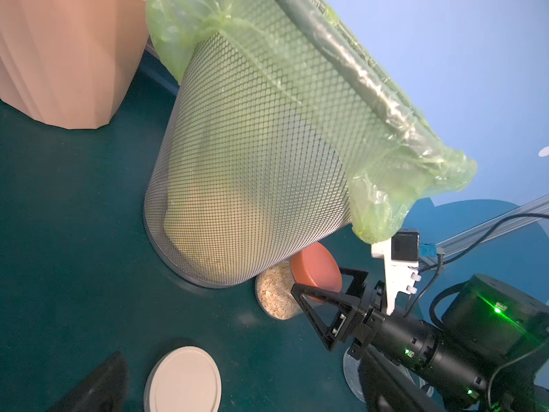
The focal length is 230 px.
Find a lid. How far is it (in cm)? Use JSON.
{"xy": [184, 378], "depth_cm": 23.9}
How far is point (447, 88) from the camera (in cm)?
44.4
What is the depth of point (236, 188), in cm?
18.7
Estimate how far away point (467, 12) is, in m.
0.368
